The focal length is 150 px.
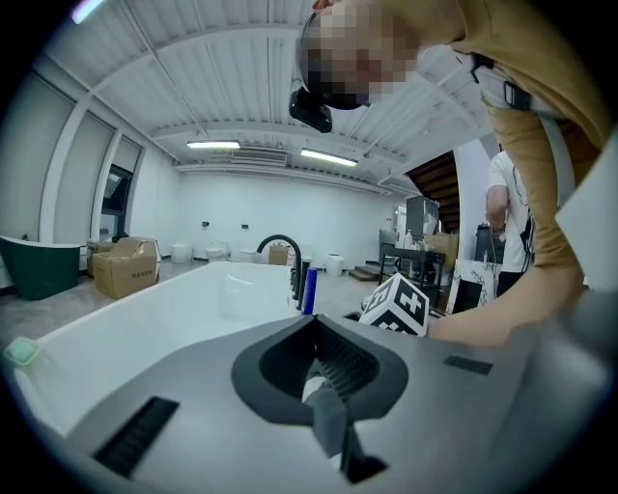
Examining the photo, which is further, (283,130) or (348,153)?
(348,153)

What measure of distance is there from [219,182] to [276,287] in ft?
12.11

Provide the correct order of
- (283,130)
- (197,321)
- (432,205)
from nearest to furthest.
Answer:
(197,321), (283,130), (432,205)

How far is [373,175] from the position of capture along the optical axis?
370.3 cm

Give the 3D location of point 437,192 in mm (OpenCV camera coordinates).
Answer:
(2996, -1270, 2738)

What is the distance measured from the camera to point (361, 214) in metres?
4.20

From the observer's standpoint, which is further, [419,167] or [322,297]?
[419,167]

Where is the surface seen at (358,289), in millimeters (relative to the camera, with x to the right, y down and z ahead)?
(884, 849, 2647)

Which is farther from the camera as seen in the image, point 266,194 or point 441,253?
point 266,194

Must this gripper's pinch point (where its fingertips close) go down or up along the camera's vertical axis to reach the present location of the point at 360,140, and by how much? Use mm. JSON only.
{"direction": "up", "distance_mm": 2097}

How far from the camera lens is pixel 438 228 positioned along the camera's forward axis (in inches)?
98.08

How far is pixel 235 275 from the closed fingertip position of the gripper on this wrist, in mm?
1360

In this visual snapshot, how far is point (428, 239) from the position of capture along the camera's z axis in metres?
1.99

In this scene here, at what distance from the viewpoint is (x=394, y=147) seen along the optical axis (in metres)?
2.38

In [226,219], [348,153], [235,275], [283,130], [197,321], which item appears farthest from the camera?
[226,219]

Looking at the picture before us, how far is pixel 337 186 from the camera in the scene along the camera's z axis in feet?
13.17

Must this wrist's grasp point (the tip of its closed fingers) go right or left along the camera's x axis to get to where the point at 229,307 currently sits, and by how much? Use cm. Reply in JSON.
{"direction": "left", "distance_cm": 74.6}

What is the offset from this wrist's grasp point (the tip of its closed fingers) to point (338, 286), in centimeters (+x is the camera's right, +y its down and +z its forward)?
(51.3, 75.9, 271.8)

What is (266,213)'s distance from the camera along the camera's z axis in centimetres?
371.5

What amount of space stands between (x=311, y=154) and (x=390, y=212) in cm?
324.4

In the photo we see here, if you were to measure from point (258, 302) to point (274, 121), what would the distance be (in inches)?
111.48

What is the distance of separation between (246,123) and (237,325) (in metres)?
3.06

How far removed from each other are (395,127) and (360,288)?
9.882 feet

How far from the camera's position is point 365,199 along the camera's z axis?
4.20 metres

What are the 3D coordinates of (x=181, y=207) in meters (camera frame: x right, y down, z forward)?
(-3.675, -1.056, 3.212)

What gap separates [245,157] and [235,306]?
10.343 ft

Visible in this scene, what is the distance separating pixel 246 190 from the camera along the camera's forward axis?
357.3cm
